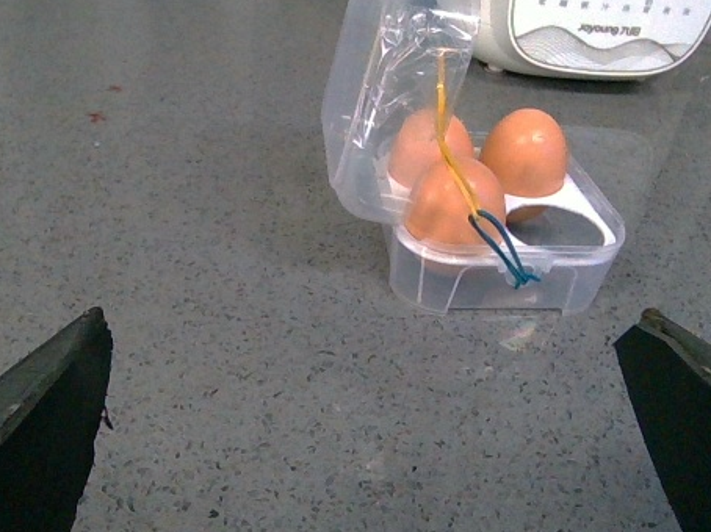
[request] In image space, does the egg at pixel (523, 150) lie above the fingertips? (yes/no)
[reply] Yes
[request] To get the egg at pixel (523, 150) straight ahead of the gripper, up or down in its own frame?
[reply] down
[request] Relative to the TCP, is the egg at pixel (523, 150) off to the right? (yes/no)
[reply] Yes
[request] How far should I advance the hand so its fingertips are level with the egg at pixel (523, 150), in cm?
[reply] 18.0
